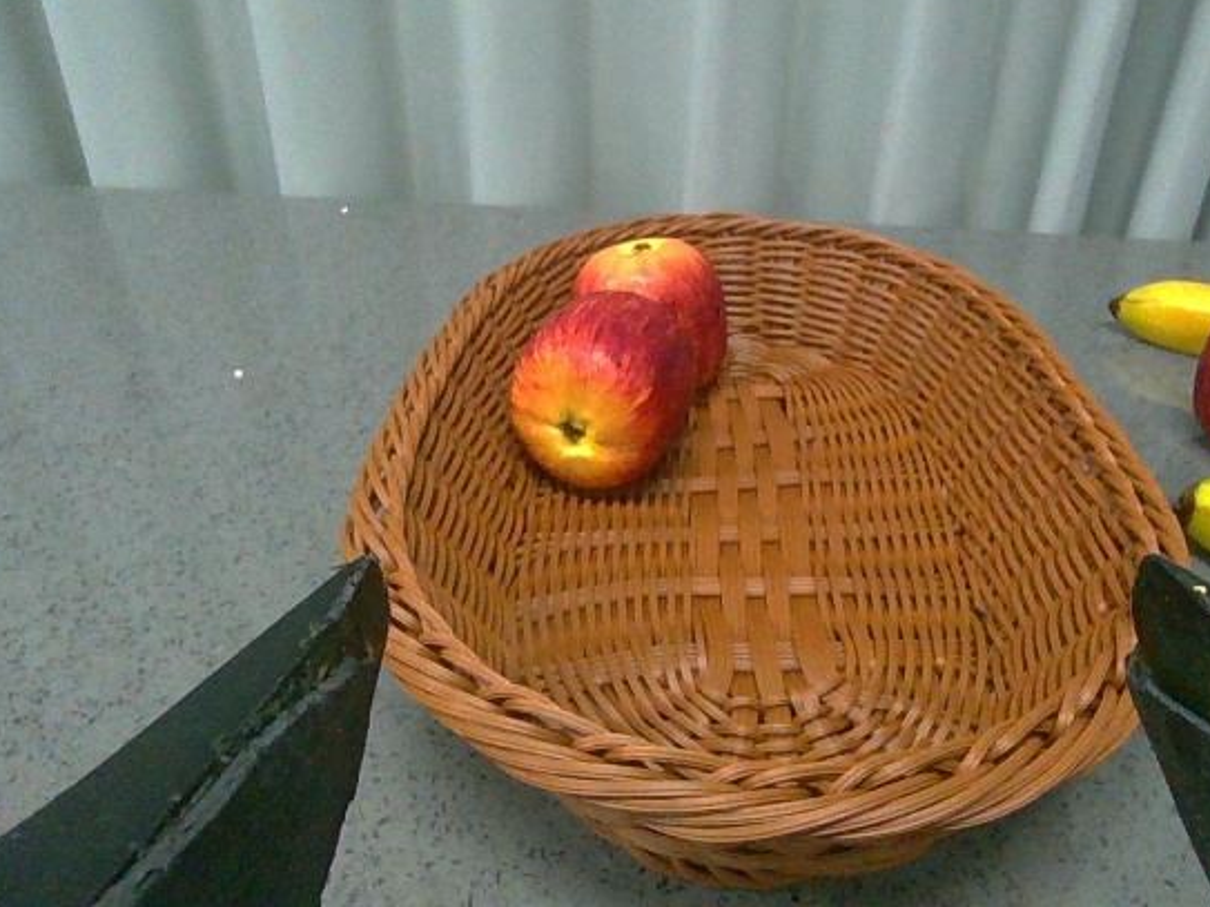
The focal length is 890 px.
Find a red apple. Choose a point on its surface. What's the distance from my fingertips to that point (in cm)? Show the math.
Where the fingertips would meet: pixel (743, 572), depth ≈ 10.2 cm
Red apple: pixel (662, 270), depth ≈ 36.7 cm
Ahead = object depth - fingertip depth = 36.7 - 10.2 = 26.5 cm
Right of the fingertips ≈ -1.0 cm
Down from the fingertips ≈ -6.9 cm
Distance = √(ahead² + right² + down²) = √(26.5² + (-1.0)² + (-6.9)²) = 27.4 cm
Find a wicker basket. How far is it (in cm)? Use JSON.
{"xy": [812, 651], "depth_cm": 27.3}
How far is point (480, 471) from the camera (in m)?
0.314
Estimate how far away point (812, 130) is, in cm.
66.2
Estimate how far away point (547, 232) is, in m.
0.623
